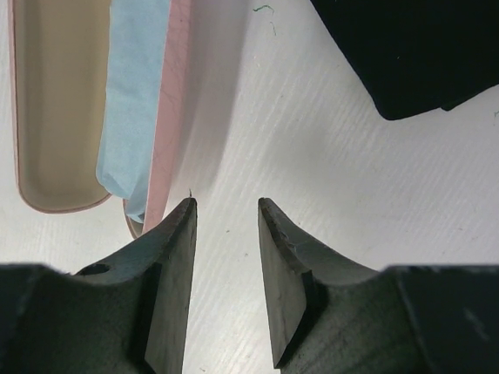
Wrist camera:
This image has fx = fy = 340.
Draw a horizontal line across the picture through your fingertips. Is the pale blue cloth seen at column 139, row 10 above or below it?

The pale blue cloth seen at column 139, row 10 appears above the fingertips in the picture.

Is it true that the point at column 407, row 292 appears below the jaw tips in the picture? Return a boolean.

True.

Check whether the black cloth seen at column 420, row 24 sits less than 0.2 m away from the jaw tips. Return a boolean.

true

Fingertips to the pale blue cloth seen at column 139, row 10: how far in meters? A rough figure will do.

0.12 m in a straight line.

